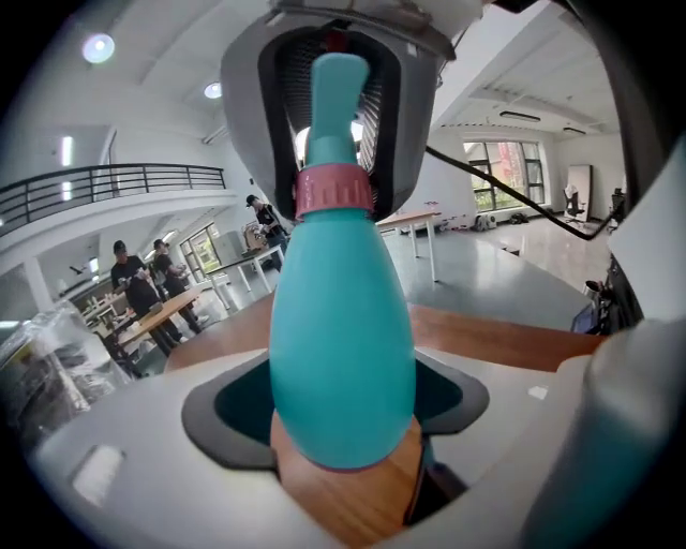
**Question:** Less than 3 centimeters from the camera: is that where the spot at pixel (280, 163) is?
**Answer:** No.

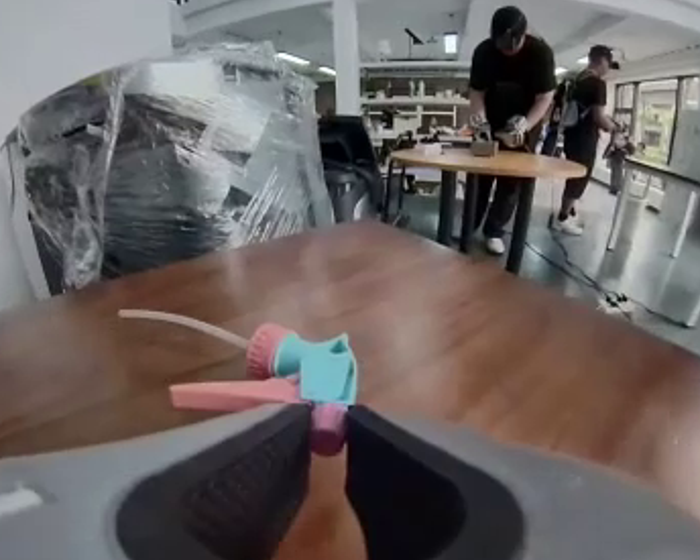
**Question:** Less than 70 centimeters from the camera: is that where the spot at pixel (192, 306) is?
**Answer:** Yes.

